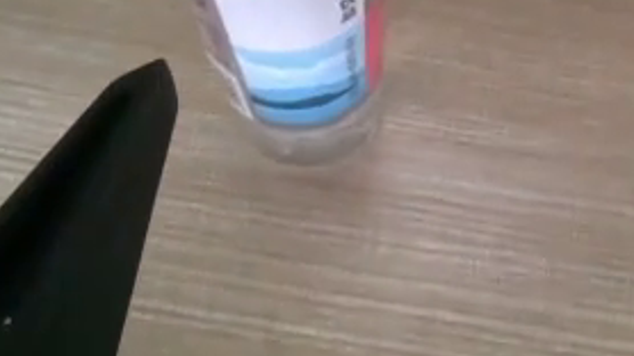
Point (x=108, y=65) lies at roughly 11.9 in from the camera.
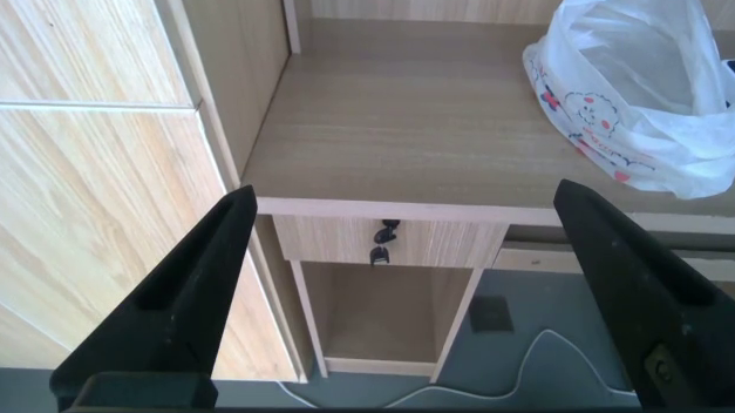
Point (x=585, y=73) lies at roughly 17.4 in from the camera.
